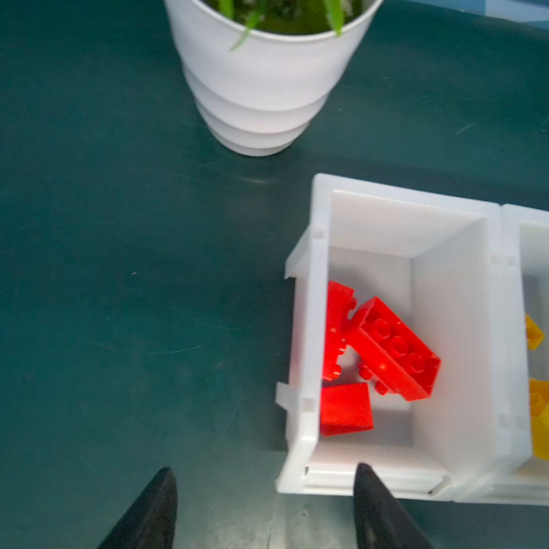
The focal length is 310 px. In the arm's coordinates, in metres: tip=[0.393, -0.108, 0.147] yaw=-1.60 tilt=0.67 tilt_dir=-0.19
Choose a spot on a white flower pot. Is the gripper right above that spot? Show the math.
White flower pot: at (258, 94)
Going straight down, the gripper lands at: (237, 412)
Gap right in the image ≈ 0.007 m
Gap up in the image ≈ 0.180 m
Image right, in the arm's axes = (cos(yaw), sin(yaw)) = (cos(-1.60), sin(-1.60)) = (-0.029, -1.000)
Image up, in the arm's axes = (-sin(yaw), cos(yaw)) = (1.000, -0.029)
Move = gap right × image right + gap up × image up = 0.007 × (-0.029, -1.000) + 0.180 × (1.000, -0.029) = (0.180, -0.012) m
Goal = tip + move = (0.393, -0.108) + (0.180, -0.012) = (0.573, -0.120) m
Distance to move = √(0.180² + (-0.012)²) = 0.180 m
Lined up (within 0.02 m)? 0.180 ≥ 0.02, so no
